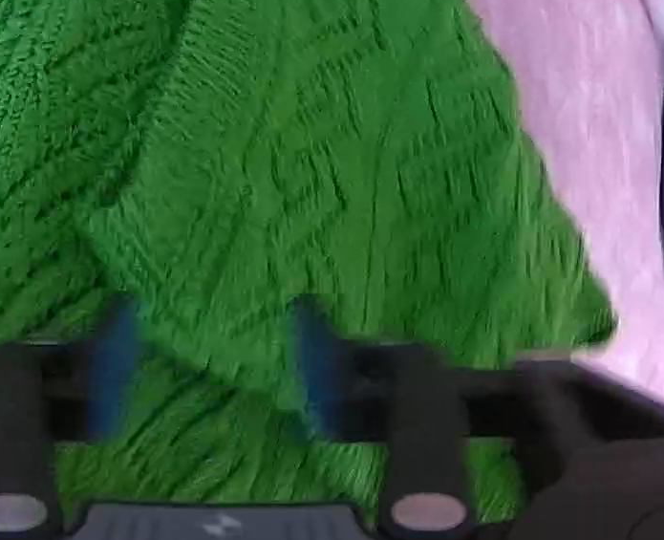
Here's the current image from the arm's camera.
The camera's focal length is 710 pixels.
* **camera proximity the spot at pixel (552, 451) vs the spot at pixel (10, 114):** the spot at pixel (552, 451)
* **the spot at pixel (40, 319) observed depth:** 16 cm
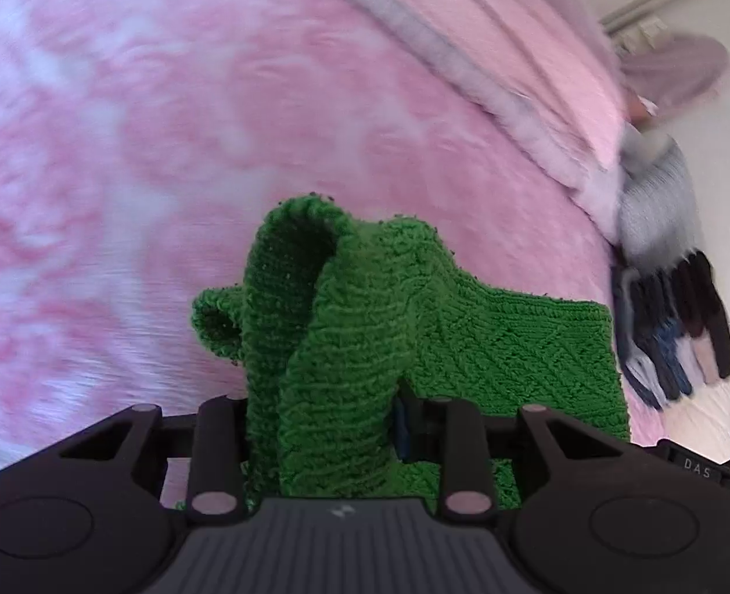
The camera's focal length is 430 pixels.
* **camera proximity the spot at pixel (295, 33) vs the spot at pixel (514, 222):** the spot at pixel (295, 33)
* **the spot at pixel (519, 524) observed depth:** 6 cm
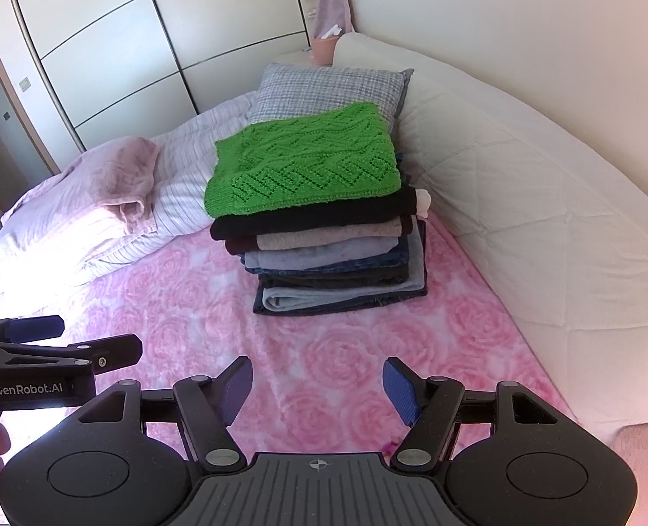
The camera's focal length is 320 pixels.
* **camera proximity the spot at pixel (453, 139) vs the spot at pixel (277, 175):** the spot at pixel (277, 175)
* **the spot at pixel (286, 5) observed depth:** 164 cm
